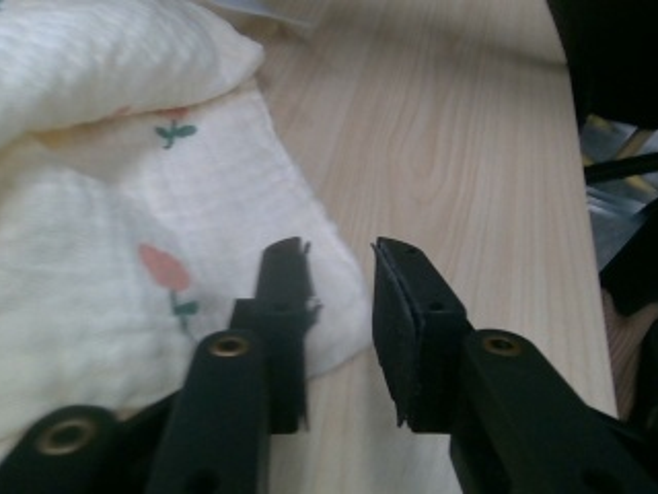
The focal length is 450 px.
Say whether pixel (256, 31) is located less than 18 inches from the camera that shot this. yes
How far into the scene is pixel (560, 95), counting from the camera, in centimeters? about 25.0 centimeters
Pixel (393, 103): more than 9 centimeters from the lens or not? yes
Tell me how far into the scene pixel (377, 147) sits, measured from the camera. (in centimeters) about 18.4 centimeters
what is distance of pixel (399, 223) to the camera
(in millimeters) about 165 millimeters
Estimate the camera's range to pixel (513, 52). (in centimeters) about 26.4 centimeters
